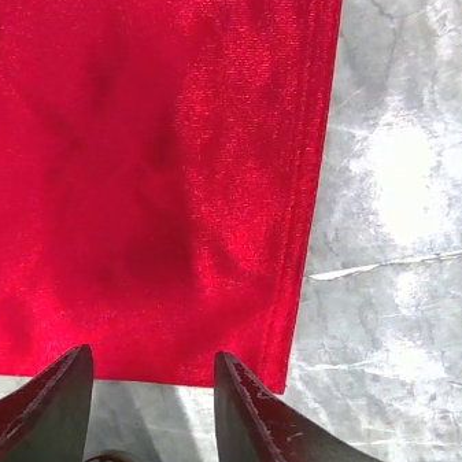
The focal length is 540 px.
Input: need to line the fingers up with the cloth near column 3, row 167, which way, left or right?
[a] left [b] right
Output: a
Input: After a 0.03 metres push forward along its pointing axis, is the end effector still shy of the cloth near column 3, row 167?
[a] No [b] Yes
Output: b
